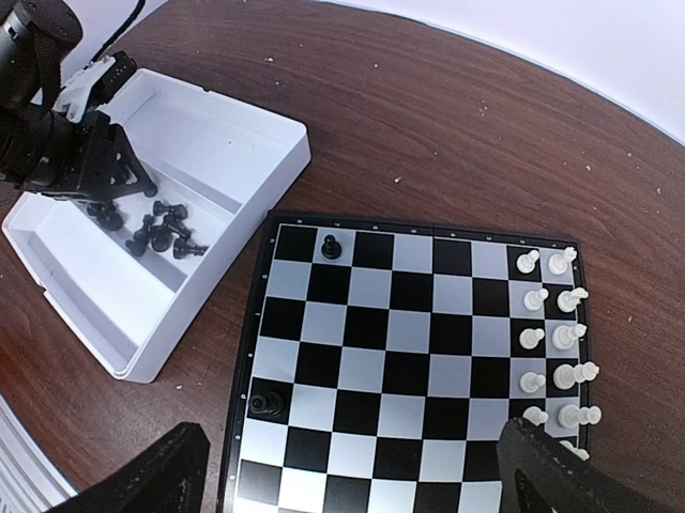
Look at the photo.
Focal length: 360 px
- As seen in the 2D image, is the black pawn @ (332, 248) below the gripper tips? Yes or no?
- No.
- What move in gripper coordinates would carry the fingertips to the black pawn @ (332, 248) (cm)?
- Move 1.4 cm left, 2.2 cm down and 19.8 cm forward.
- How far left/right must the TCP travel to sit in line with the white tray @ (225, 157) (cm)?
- For the white tray @ (225, 157): 12.9 cm left.
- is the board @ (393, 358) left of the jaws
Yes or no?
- no
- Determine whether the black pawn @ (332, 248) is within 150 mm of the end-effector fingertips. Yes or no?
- no
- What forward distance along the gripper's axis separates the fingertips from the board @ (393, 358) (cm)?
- Approx. 14.0 cm.
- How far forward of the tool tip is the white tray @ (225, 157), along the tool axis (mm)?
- About 299 mm.
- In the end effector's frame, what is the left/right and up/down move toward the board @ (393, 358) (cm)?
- To line the gripper up with the board @ (393, 358) in its own frame, it should move 3.1 cm right and 8.4 cm down.
